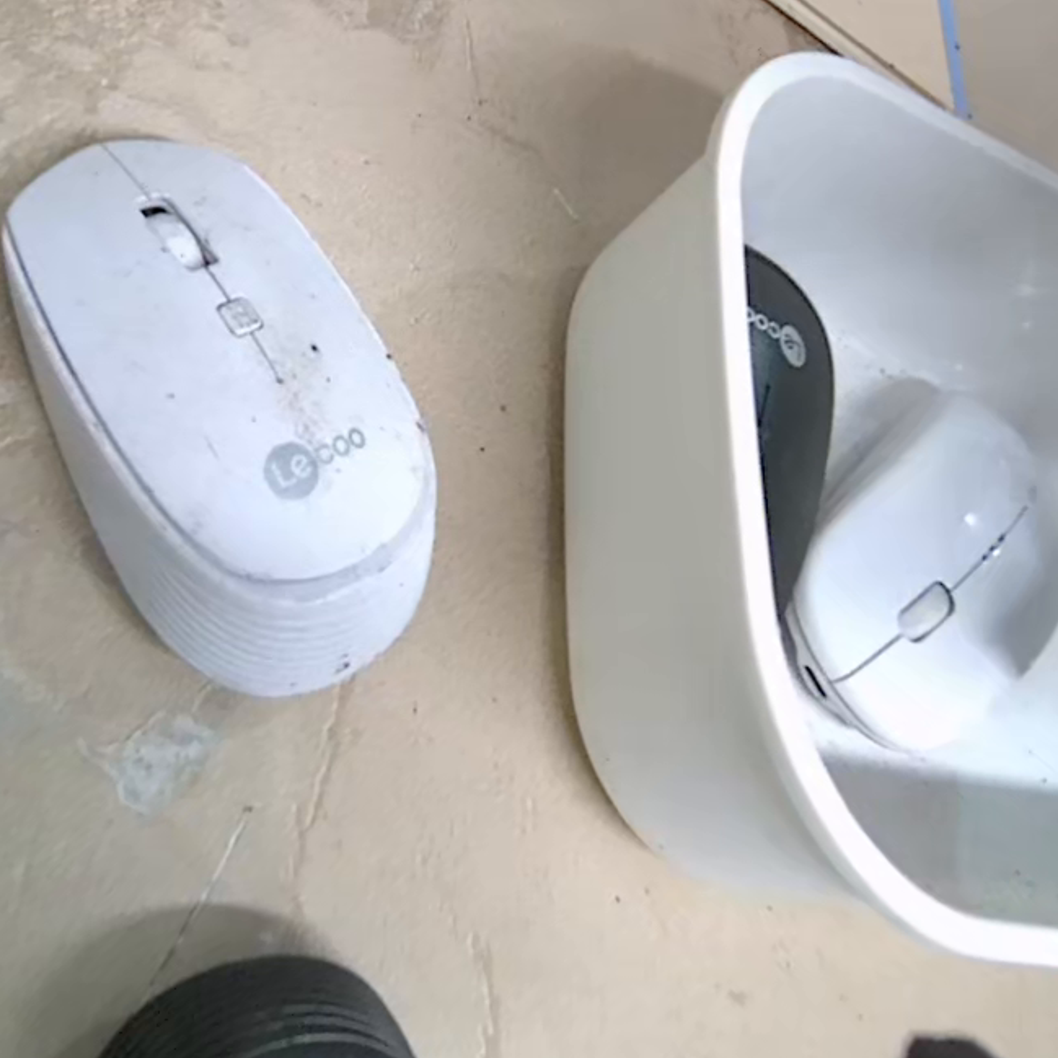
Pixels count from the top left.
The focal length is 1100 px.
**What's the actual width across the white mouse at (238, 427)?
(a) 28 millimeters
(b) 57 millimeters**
b

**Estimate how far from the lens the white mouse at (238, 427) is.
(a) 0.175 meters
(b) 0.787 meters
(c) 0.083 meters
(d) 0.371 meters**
a

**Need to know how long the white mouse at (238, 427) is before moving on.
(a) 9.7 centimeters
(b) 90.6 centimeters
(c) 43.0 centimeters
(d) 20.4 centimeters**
a

